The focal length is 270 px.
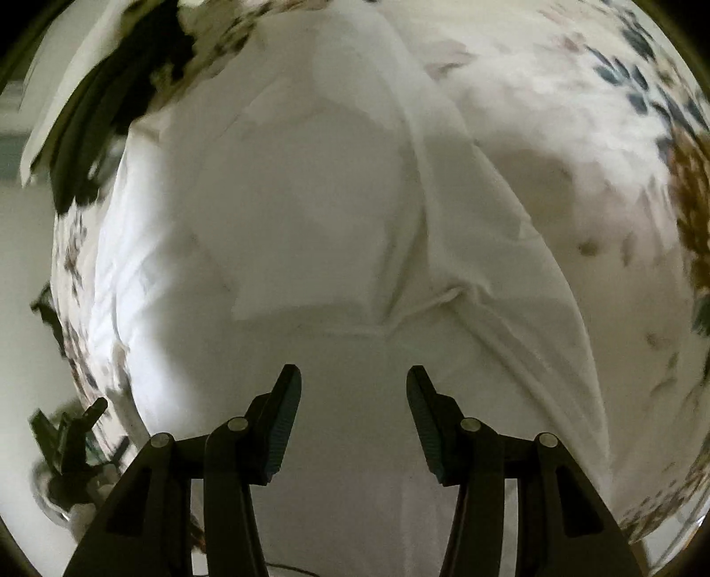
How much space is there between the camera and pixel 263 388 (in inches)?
7.93

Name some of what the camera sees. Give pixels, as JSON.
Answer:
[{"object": "floral bed", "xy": [621, 133]}, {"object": "white garment", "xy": [311, 222]}]

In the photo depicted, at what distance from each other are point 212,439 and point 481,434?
0.080m

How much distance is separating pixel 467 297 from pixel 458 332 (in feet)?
0.082

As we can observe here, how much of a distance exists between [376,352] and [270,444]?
0.116 m

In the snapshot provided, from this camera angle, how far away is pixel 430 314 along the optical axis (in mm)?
170

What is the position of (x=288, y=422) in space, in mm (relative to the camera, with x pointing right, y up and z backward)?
(-26, -44, -93)

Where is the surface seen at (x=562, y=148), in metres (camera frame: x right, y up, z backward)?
(0.146, 0.111, -0.128)

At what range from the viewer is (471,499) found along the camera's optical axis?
0.155 feet

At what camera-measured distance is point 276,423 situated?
81mm

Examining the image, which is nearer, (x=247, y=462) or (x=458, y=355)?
(x=247, y=462)

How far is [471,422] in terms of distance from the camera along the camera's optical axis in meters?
0.074

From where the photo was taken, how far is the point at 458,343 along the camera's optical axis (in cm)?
16.5

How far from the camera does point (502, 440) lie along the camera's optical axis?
6.5 cm

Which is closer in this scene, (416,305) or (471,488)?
(471,488)

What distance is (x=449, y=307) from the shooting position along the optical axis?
16.5 centimetres

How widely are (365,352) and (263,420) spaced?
11.1 centimetres
